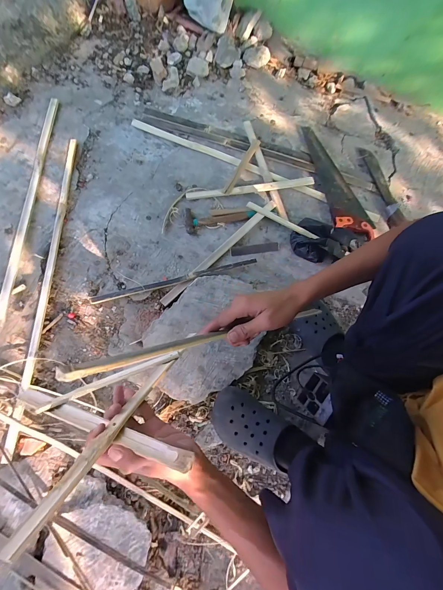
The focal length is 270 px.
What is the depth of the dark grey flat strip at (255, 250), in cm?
77.9
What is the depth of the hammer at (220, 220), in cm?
79.4
